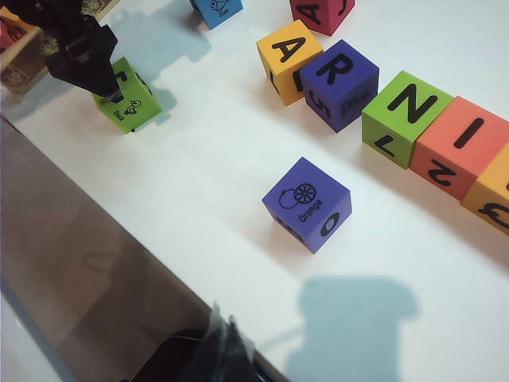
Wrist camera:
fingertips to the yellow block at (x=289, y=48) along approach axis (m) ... 0.31
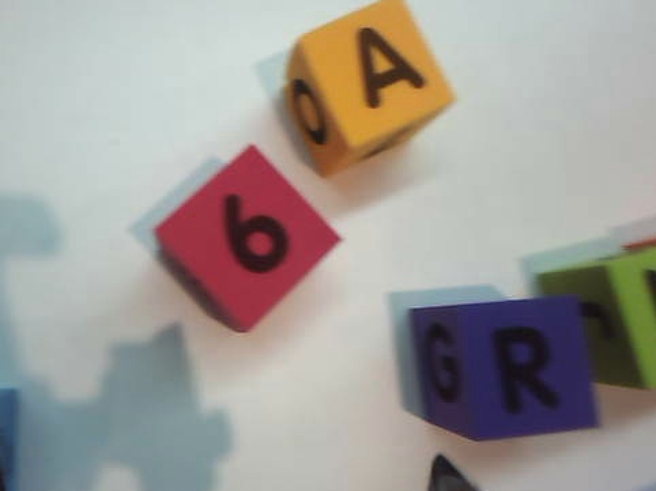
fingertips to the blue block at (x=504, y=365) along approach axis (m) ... 0.12
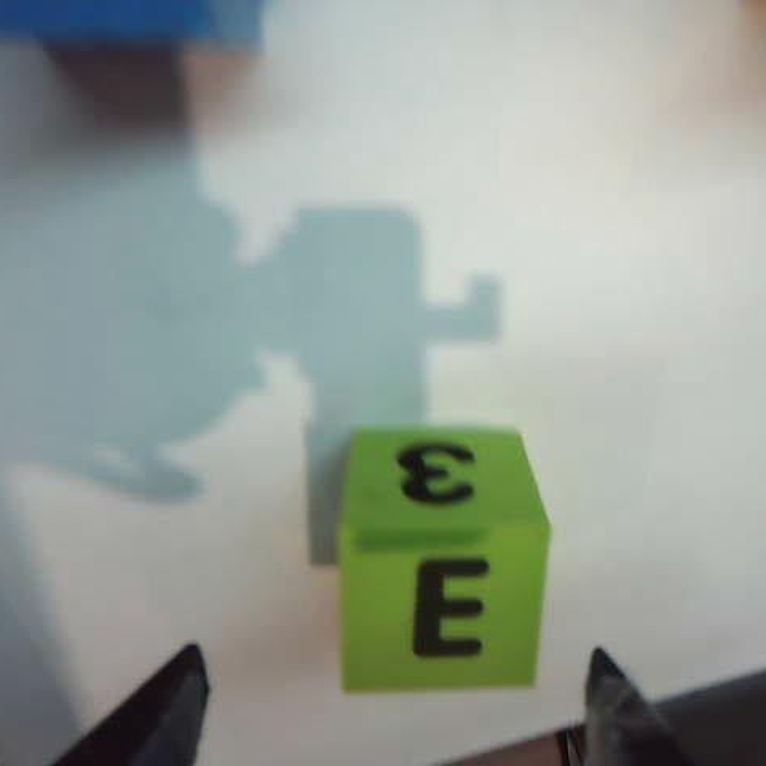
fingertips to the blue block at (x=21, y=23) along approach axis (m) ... 0.07
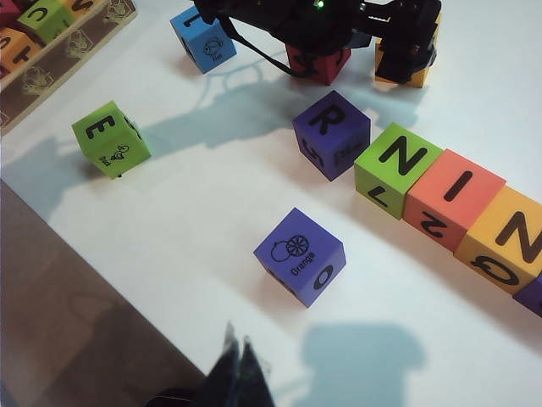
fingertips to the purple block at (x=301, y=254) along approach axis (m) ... 0.17
